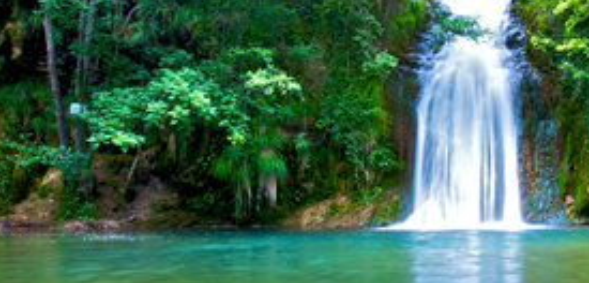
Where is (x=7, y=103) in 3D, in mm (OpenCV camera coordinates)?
(-6734, -949, 15132)

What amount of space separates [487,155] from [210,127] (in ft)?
23.4

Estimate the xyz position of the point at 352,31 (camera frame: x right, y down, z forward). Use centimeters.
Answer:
(165, -297, 1435)

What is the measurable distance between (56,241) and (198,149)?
14.7ft

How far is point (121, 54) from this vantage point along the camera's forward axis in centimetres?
1467

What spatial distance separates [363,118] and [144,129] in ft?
16.4

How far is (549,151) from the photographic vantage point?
13.4 meters

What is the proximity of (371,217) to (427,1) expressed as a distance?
28.6ft

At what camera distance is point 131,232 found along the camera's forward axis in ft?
41.0

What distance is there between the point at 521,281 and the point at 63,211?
11593mm

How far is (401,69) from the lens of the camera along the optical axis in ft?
50.9

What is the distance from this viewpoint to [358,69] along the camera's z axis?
47.4 ft

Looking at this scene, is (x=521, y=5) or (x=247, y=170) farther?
(x=521, y=5)

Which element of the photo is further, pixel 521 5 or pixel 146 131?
pixel 521 5

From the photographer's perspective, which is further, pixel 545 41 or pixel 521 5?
pixel 521 5

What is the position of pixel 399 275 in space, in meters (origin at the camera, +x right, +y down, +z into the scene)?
(1.11, 1.37, 5.41)

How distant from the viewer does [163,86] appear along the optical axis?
39.4 ft

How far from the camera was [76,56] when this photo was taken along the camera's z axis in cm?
1512

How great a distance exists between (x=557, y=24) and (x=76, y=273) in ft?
43.6

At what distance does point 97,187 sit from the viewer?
14.4 metres

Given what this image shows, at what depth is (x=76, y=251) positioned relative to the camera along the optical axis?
842cm
